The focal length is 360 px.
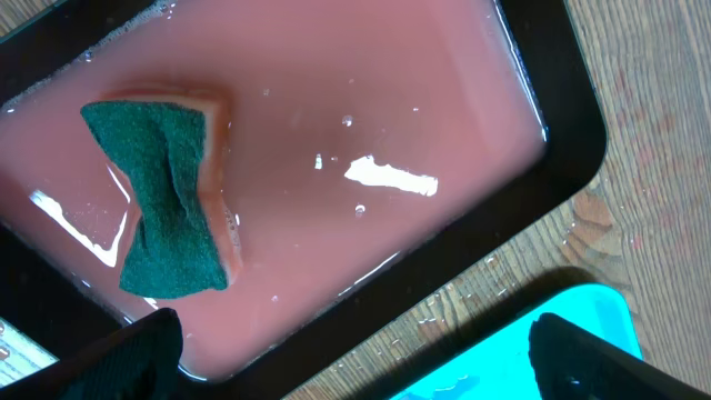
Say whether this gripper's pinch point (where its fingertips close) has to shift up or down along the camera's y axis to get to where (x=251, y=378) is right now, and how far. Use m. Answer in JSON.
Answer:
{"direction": "down", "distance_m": 0.069}

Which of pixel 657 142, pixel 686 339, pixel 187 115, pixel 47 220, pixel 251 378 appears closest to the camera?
pixel 187 115

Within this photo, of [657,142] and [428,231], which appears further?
[657,142]

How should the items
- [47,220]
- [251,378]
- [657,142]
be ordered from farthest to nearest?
[657,142] → [251,378] → [47,220]

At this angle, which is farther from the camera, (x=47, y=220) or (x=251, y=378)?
(x=251, y=378)

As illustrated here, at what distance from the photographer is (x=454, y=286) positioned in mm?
240

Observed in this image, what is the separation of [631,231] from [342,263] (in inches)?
8.50

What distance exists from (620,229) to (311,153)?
9.04 inches

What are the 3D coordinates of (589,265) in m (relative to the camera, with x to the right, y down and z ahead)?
(0.170, 0.047, 0.261)

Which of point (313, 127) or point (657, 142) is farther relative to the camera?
point (657, 142)

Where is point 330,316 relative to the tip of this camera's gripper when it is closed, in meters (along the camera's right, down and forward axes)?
(-0.014, 0.034, 0.117)

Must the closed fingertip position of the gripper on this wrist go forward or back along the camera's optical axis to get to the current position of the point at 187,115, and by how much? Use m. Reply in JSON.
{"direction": "forward", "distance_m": 0.050}

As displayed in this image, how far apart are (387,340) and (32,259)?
0.199 meters

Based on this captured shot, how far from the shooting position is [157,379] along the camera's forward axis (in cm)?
8.4

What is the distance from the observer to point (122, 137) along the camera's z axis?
0.148 m

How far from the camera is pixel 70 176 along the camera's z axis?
16.5 centimetres

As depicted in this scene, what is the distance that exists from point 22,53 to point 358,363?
0.232 m

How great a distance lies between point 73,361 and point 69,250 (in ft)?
0.468

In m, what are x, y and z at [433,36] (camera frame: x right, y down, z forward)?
(0.039, -0.083, 0.182)

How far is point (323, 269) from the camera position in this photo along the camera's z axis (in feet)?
0.685

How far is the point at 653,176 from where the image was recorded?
250 mm

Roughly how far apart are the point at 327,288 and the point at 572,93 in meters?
0.167

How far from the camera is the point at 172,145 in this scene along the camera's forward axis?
15.0 centimetres

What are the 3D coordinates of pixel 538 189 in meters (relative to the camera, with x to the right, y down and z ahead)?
(0.102, -0.006, 0.201)

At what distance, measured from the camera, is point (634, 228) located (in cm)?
26.1

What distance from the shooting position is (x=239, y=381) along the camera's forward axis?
0.209 metres

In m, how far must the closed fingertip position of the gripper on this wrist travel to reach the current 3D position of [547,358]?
0.049
